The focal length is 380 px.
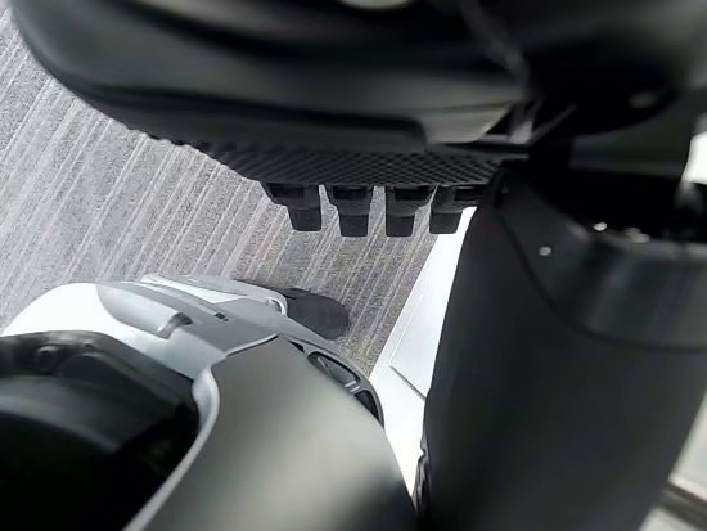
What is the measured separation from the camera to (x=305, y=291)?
0.615 meters

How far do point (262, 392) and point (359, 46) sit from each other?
0.069 metres

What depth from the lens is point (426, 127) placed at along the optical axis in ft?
0.181

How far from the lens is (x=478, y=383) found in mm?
61

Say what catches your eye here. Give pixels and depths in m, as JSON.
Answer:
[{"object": "grey ribbed floor", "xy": [91, 203], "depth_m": 0.606}]

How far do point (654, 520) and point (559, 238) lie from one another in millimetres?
137

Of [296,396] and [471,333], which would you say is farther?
[296,396]

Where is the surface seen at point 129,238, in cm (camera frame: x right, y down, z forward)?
(-34.0, -4.0, 60.8)

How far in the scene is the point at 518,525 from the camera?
5.9cm

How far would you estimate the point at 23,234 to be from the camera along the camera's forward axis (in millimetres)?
602

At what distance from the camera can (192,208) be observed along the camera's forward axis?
614 millimetres

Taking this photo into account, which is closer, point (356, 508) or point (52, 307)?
point (356, 508)

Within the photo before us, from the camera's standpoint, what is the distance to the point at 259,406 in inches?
3.10

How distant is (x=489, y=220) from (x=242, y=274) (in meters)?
0.592

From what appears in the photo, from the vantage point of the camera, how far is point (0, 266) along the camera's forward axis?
603mm

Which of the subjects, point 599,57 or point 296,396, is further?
point 296,396

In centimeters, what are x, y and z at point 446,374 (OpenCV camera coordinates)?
(1.8, 2.1, 7.1)
